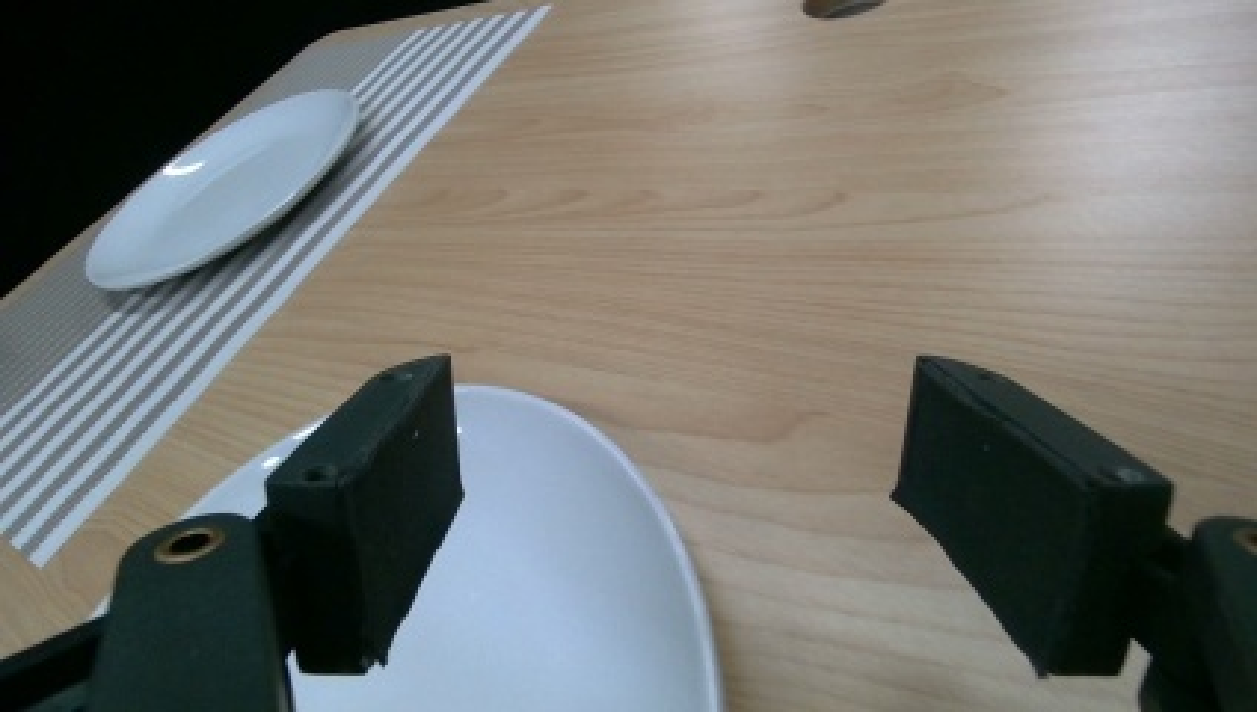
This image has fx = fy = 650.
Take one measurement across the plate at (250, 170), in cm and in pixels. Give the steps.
True size ≈ 20.0 cm
Opposite edges: (86, 276), (358, 106)
Apparent size = √((358 − 86)² + (276 − 106)²) = 321 px
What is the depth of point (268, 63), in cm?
83.3
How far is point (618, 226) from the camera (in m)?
0.28
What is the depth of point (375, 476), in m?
0.07
